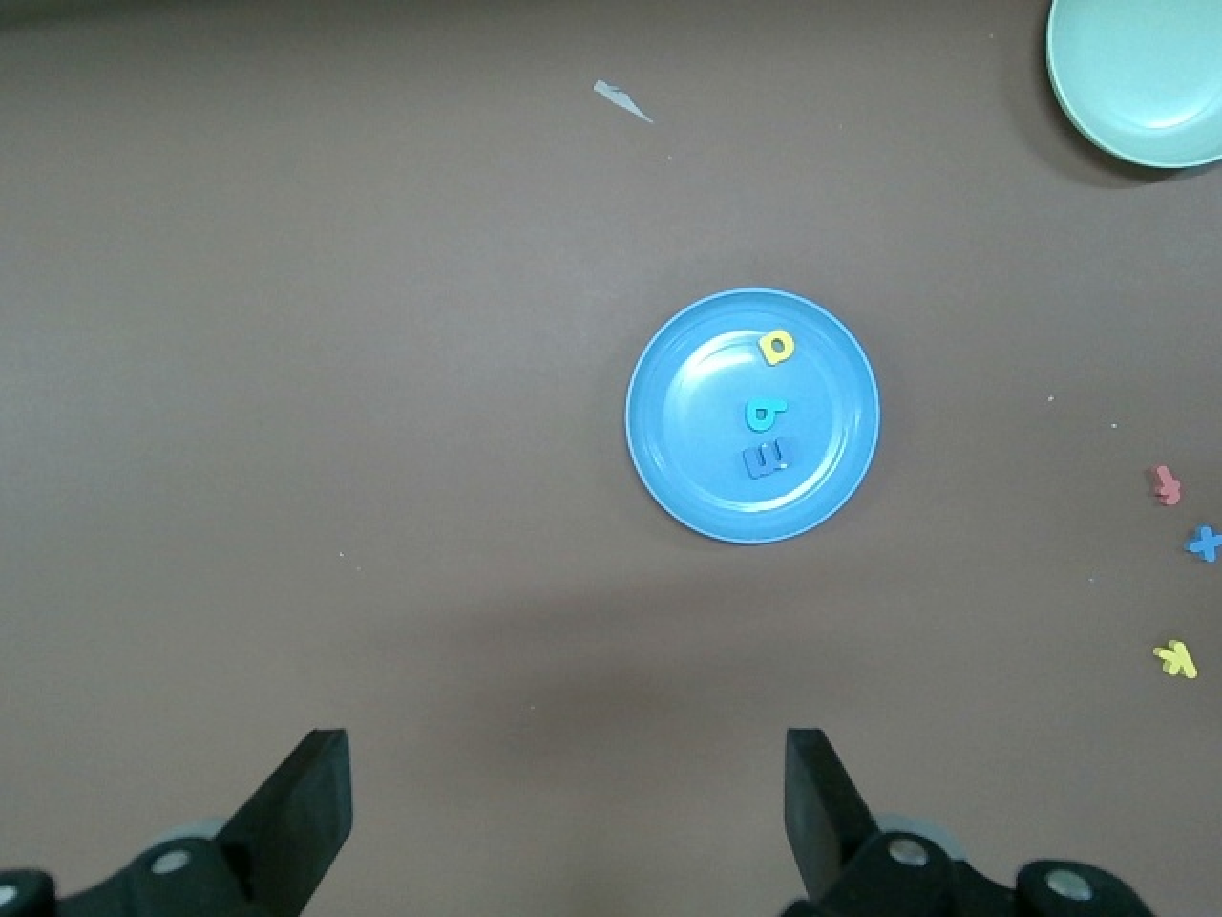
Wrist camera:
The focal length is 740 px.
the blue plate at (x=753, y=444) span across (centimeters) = 20
